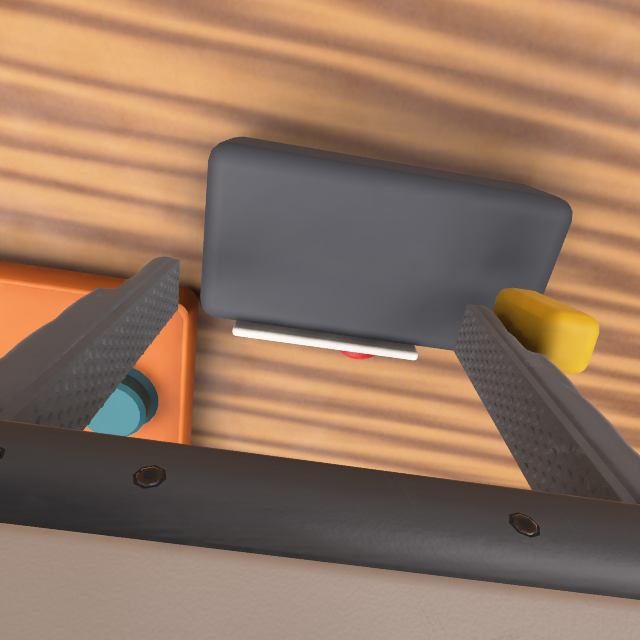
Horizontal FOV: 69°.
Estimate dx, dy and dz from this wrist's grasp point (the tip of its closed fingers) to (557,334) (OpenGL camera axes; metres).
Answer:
(0.086, -0.011, 0.040)

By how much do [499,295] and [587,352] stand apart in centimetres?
4.9

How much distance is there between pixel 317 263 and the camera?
0.751 feet

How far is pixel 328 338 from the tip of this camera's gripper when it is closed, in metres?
0.041

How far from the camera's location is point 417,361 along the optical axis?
12.67 inches

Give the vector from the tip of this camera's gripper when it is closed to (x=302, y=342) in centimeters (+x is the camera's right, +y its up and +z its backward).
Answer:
(-1.0, -1.8, -3.5)

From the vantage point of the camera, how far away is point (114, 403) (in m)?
0.308

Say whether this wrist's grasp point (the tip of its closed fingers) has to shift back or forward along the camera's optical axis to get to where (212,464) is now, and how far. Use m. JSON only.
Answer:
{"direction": "back", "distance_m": 0.134}

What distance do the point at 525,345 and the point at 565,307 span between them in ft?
0.068

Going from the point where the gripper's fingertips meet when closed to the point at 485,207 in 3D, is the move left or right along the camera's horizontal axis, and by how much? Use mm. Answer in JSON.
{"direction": "right", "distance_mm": 78}

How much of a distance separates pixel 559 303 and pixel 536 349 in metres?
0.026

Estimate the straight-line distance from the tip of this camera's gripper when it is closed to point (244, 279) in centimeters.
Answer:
4.8

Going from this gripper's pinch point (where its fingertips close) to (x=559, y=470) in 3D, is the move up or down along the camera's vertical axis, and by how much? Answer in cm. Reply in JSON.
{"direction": "down", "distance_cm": 4.6}

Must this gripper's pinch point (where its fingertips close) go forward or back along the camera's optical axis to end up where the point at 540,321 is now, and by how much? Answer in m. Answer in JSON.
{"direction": "back", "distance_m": 0.035}

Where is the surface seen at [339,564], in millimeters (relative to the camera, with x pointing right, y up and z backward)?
(3, -32, -61)

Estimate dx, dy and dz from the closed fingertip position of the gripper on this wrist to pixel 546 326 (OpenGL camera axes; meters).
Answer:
(0.083, -0.009, 0.038)

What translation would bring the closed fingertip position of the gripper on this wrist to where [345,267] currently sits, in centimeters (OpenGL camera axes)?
(1.2, 2.0, -2.2)

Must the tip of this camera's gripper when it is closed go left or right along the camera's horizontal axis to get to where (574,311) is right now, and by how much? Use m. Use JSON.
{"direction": "right", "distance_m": 0.094}

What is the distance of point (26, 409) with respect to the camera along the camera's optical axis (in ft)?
0.318

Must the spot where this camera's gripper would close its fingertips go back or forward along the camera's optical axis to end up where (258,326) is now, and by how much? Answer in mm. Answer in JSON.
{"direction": "forward", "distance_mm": 37}
